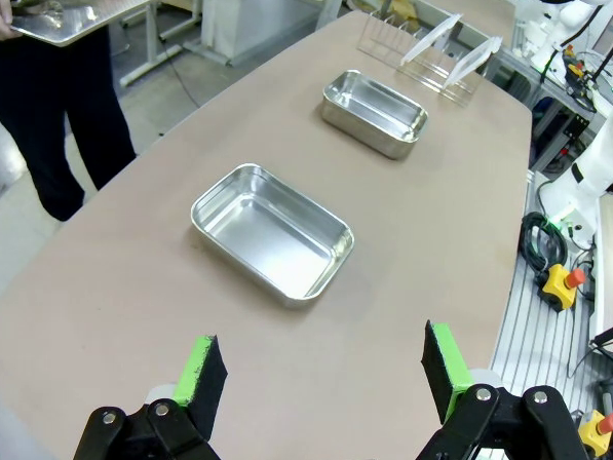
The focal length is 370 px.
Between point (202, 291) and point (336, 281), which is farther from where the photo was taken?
point (336, 281)

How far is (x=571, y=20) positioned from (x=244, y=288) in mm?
1813

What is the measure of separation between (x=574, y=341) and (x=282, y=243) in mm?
708

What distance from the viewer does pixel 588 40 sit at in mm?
1618

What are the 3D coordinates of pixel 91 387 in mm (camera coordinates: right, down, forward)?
(-240, 175, 342)

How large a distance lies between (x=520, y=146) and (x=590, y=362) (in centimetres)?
54.9

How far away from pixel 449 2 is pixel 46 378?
218.0 cm

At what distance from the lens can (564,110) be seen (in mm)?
1849

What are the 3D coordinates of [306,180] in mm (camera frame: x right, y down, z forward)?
(0, -76, 564)

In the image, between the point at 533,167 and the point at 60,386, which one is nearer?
the point at 60,386

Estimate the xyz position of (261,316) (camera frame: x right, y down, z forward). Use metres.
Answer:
(-0.054, 0.104, 0.435)

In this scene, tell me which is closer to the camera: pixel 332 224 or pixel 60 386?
pixel 60 386

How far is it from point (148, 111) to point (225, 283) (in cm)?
165.4

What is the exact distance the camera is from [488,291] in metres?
0.528

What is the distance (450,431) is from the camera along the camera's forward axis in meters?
0.078

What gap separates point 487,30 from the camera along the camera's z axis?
155.0 centimetres

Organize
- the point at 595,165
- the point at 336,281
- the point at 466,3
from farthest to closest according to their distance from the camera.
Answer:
the point at 466,3, the point at 595,165, the point at 336,281

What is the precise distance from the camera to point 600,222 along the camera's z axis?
0.840 m

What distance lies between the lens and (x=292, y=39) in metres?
2.389

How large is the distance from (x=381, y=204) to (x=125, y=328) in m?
0.404

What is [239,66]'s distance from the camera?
2.122 meters

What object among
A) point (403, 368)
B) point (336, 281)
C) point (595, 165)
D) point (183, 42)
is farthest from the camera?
point (183, 42)

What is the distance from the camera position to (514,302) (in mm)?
697
